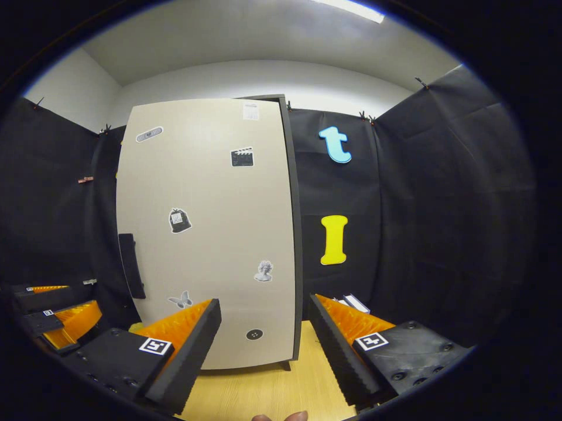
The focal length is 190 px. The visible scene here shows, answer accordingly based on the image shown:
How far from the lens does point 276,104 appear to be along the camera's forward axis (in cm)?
36.8

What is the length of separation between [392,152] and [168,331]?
113.5 cm

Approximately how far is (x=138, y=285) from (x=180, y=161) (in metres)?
0.289

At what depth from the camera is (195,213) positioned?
0.994 feet

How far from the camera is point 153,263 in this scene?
0.274 m

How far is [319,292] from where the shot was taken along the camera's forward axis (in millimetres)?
903

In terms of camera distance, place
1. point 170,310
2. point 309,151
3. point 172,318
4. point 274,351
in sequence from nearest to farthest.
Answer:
point 172,318 → point 170,310 → point 274,351 → point 309,151

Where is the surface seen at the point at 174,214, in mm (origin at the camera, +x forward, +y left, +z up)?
(291, 187, -8)

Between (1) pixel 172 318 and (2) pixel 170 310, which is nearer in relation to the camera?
(1) pixel 172 318

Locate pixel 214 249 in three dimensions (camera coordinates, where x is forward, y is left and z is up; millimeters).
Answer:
(311, 117, -79)

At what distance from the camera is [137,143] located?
26.6cm

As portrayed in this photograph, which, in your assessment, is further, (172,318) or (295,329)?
(295,329)

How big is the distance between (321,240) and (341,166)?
1.479 ft

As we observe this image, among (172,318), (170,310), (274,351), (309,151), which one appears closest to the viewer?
(172,318)

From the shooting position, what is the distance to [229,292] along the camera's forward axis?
31.5cm

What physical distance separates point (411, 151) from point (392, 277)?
728 mm

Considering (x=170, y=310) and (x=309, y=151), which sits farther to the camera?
(x=309, y=151)

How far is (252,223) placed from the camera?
334mm

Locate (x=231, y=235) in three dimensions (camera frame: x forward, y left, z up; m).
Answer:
(0.322, 0.087, -0.052)

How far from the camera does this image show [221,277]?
1.026 feet

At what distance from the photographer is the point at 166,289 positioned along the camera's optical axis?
0.278 metres

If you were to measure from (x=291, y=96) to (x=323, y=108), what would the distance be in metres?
0.224

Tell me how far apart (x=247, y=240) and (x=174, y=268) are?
0.152 metres
